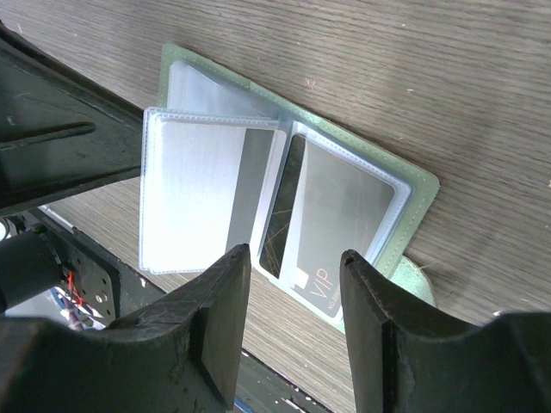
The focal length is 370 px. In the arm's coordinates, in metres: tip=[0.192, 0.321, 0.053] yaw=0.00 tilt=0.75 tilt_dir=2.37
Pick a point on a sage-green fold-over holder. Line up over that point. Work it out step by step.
Sage-green fold-over holder: pixel (331, 197)
Spot straight below the gripper: (337, 225)
Offset right in the image ≈ -0.004 m
Offset up in the image ≈ 0.014 m
Image right, in the arm's axes = (cos(yaw), sin(yaw)) = (cos(0.00), sin(0.00)) = (1.000, 0.000)
Image up, in the arm's axes = (-sin(yaw), cos(yaw)) = (0.000, 1.000)
Move = offset right × image right + offset up × image up = -0.004 × (1.000, 0.000) + 0.014 × (0.000, 1.000) = (-0.004, 0.014) m
New position = tip + move = (0.192, 0.321) + (-0.004, 0.014) = (0.188, 0.335) m
Length of the move = √((-0.004)² + 0.014²) = 0.015 m
Lined up before the move (within 0.02 m)? 0.015 < 0.02, so yes
